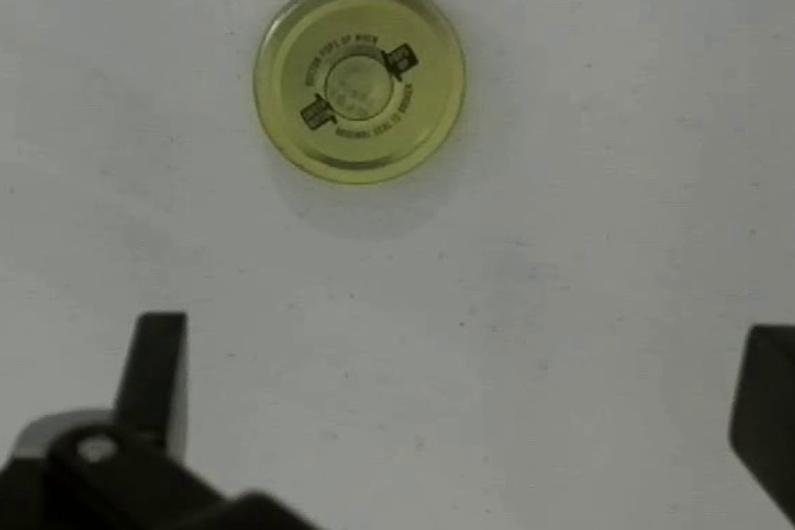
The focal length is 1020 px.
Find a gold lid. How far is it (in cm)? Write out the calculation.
Location: (358, 56)
Edge pixels: (255, 79), (464, 79)
Size in the image = 464 - 255 = 209 px
True size ~ 6.4 cm
Distance = focal length * true size / size in the image = 1020 * 6.4 / 209 = 31.2 cm
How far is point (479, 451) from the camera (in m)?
0.377
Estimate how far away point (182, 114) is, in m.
0.329
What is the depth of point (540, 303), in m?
0.351
